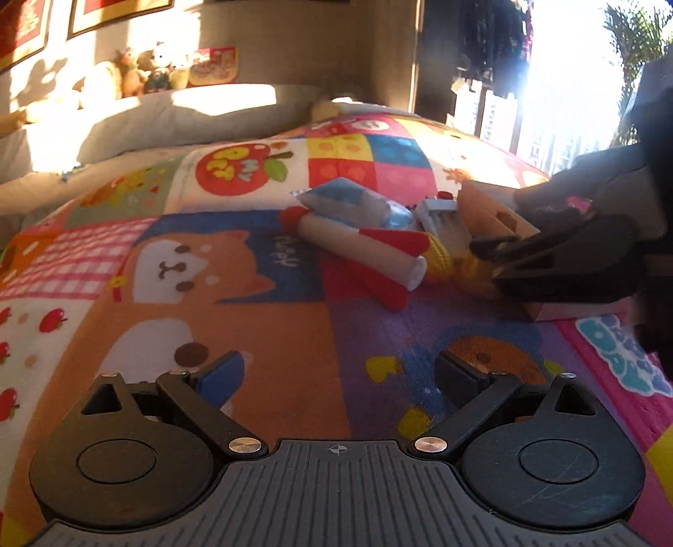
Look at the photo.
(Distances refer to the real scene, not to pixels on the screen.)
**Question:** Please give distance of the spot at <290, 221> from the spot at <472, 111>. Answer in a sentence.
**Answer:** As the crow flies, the spot at <290, 221> to the spot at <472, 111> is 376.8 cm.

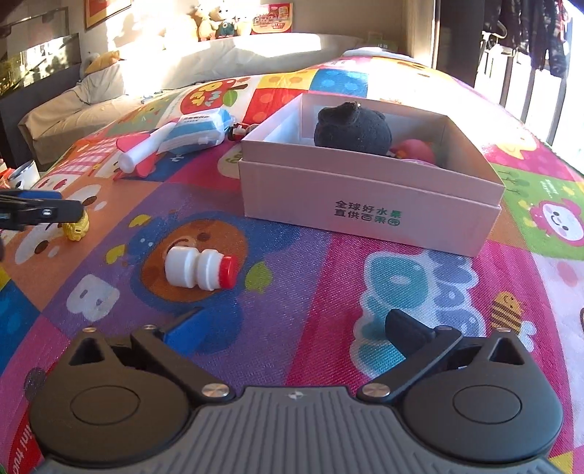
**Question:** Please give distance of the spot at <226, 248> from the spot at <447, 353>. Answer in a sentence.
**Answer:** As the crow flies, the spot at <226, 248> to the spot at <447, 353> is 16.6 cm.

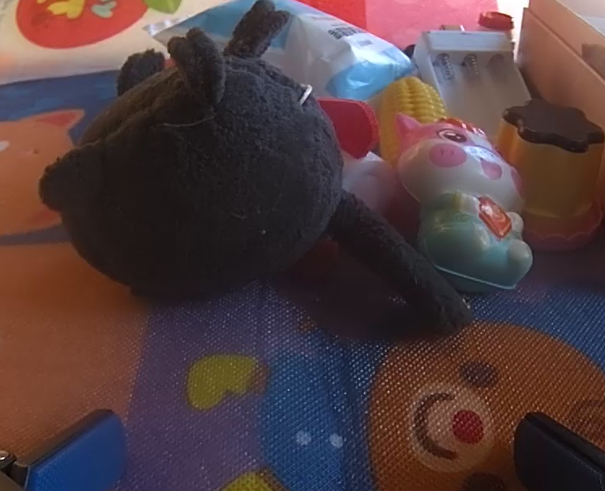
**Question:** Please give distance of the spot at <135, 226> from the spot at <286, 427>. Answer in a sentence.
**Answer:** As the crow flies, the spot at <135, 226> to the spot at <286, 427> is 6.8 cm.

